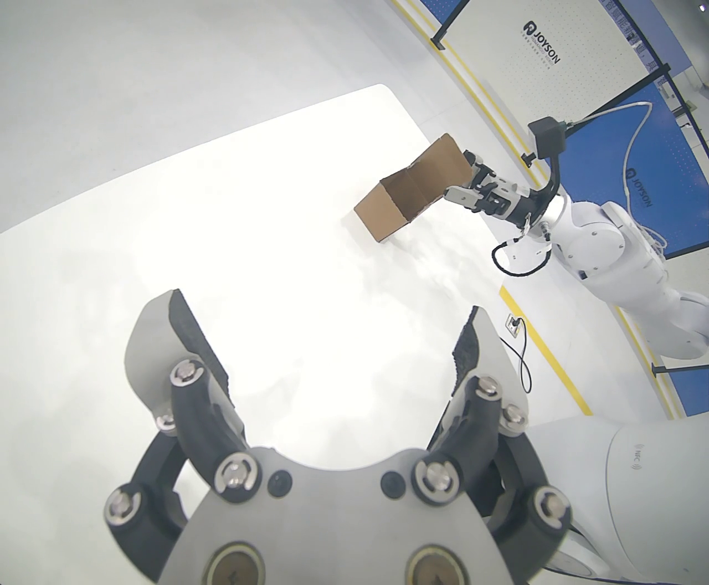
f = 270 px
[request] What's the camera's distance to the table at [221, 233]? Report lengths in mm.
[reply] It's about 360 millimetres away.
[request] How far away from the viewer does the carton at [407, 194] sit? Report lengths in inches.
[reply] Close to 19.1 inches.
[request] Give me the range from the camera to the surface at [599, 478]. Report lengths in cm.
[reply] Depth: 34.1 centimetres.
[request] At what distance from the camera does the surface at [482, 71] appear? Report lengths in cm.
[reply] The surface at [482, 71] sits about 233.4 centimetres away.
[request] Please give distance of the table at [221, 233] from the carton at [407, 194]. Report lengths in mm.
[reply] 329 millimetres or so.
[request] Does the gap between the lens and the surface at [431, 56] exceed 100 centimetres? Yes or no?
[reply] Yes
